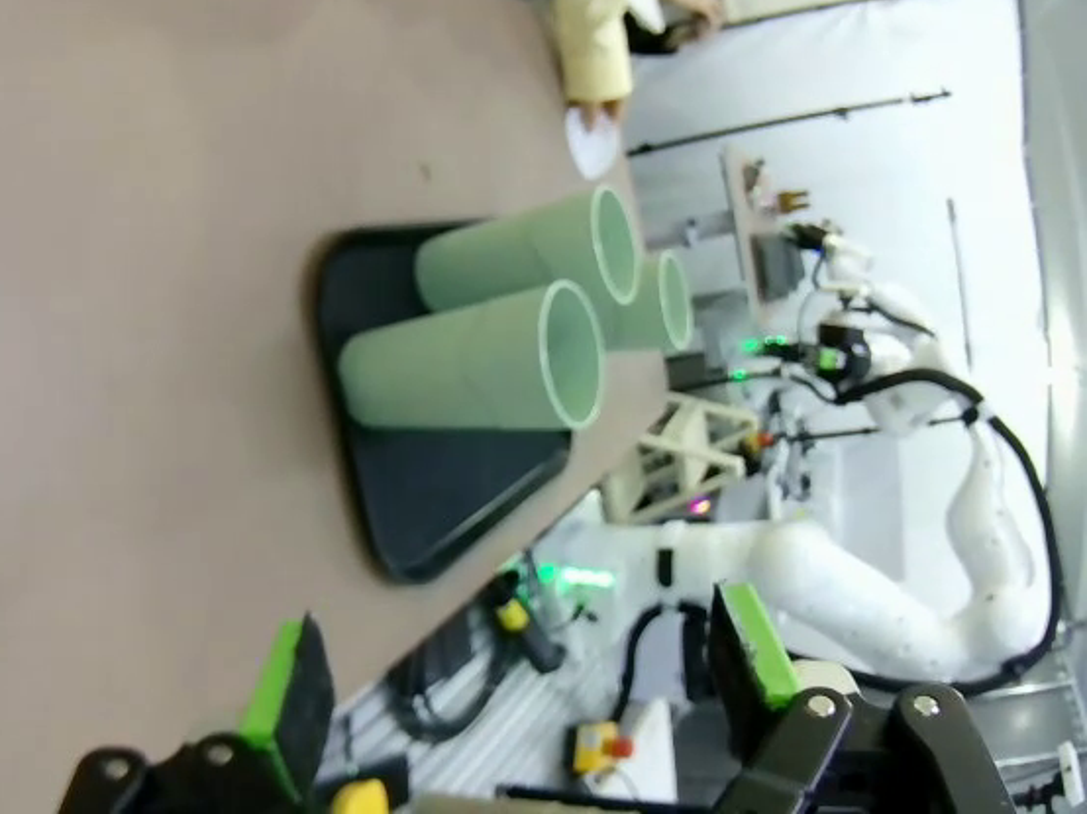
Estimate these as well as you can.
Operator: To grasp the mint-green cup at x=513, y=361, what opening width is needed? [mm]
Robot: Around 72 millimeters.
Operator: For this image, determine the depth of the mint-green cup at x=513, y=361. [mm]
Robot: Around 390 millimeters.
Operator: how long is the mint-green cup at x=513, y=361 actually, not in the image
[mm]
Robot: Around 171 millimeters.
